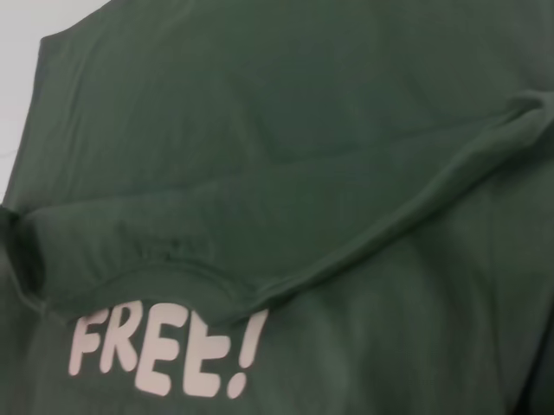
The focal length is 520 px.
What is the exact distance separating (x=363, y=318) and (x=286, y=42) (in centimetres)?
20.0

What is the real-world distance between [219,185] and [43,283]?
192 millimetres

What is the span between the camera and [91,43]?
0.535m

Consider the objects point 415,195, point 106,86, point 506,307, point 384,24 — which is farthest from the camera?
point 106,86

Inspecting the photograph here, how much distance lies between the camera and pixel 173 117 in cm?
40.6

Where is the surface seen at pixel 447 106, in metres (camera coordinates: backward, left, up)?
(-0.264, -0.083, 0.051)

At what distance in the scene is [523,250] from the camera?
0.712ft

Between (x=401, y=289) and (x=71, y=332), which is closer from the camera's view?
(x=401, y=289)

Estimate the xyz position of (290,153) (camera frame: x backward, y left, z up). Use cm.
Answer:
(-31.7, -0.5, 3.4)

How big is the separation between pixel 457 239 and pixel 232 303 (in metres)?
0.133

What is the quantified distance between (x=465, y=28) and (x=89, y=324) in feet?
1.013

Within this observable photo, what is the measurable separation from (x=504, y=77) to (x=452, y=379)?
0.466 feet

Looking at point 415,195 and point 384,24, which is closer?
point 415,195

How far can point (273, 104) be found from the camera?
0.343m

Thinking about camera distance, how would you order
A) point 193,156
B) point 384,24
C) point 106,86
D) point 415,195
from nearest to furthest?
point 415,195 → point 384,24 → point 193,156 → point 106,86

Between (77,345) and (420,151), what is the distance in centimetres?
27.3

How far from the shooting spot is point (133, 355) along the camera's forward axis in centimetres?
33.8

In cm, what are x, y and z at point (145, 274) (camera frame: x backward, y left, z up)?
(-35.9, 9.3, -4.5)

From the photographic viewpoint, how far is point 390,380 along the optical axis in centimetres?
23.0

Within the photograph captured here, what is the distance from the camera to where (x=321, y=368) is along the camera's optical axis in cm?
25.4

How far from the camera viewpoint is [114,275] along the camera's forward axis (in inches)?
14.96

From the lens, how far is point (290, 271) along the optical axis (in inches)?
11.27
